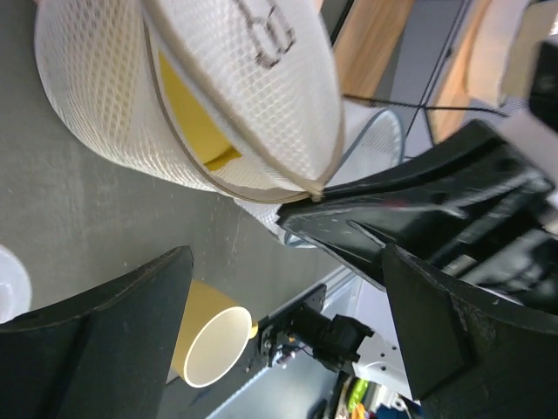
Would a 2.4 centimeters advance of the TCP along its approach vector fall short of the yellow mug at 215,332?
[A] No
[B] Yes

B

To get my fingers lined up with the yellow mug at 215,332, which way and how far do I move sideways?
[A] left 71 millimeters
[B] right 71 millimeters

A

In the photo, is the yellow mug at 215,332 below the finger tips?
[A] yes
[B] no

A

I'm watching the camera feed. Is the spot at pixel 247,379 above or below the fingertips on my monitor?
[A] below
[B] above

A

